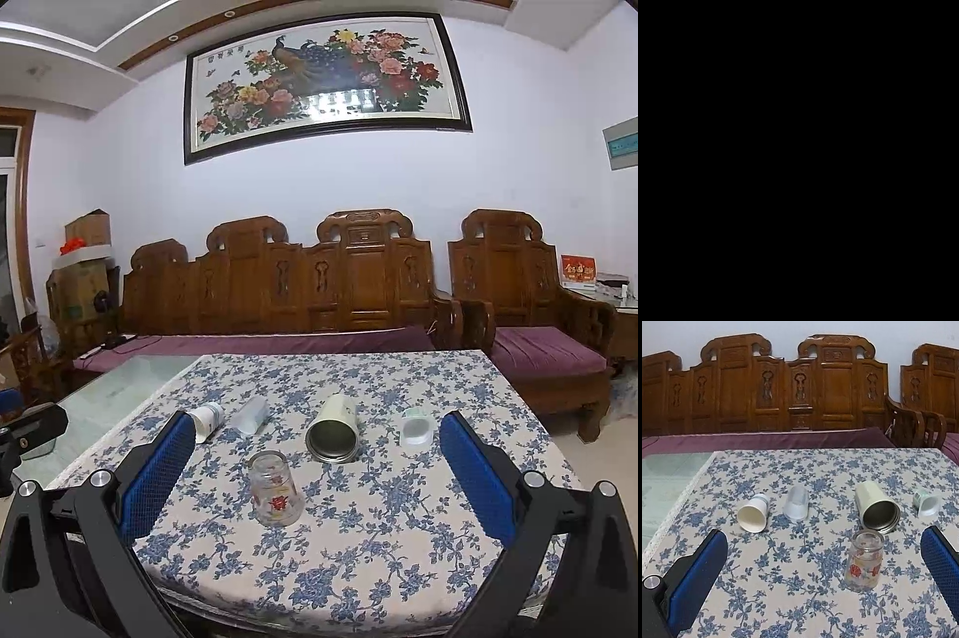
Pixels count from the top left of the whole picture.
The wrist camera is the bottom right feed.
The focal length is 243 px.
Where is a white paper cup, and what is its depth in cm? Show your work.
Pixel: (753, 513)
Opposite edges: (745, 502), (766, 525)
Span in the image = √((766 − 745)² + (525 − 502)²) = 31 px
Real span ≈ 6.9 cm
Depth = focal length × real span / span in the image = 243 × 6.9 / 31 = 54.1 cm
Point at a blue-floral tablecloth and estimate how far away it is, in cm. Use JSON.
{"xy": [785, 608], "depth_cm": 35.3}
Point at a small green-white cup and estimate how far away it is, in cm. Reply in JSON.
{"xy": [926, 502], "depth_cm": 58.1}
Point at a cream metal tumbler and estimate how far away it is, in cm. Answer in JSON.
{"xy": [875, 507], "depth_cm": 54.5}
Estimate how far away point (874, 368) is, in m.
1.56
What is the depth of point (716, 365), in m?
1.49
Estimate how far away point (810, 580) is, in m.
0.41
